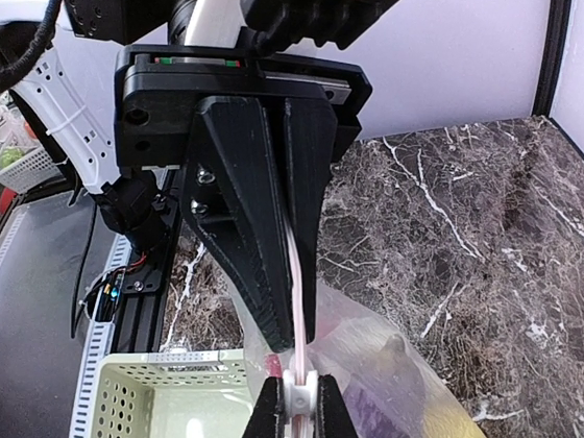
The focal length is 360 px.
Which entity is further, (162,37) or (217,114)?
(162,37)

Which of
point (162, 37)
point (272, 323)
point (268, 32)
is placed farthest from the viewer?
point (162, 37)

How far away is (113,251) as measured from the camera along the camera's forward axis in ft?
1.793

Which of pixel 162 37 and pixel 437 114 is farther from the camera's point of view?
pixel 437 114

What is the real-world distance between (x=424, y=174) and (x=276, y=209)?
0.475 m

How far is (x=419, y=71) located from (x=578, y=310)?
456mm

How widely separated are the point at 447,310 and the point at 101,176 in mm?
445

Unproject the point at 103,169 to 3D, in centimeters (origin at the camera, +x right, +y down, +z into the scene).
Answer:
(-23.4, -6.0, 39.9)

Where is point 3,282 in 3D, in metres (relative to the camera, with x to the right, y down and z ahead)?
(-0.586, 0.132, 0.557)

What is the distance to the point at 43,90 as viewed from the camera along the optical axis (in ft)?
1.057

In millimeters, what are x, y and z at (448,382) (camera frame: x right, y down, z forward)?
(164, 173, 326)

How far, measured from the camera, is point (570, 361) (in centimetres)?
29.5

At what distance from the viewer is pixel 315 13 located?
0.077 m

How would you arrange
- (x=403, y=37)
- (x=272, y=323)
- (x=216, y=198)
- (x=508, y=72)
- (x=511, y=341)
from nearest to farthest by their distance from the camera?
1. (x=272, y=323)
2. (x=216, y=198)
3. (x=511, y=341)
4. (x=403, y=37)
5. (x=508, y=72)

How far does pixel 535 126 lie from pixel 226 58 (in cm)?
66.1

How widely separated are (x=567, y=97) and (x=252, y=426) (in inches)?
29.49

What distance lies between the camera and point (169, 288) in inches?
18.80

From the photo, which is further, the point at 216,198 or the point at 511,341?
the point at 511,341

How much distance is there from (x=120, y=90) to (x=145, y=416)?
38.8 centimetres

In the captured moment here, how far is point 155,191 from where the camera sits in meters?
0.470

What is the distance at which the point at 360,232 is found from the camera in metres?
0.480

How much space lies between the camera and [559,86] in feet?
1.739

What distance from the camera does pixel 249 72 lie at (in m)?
0.115
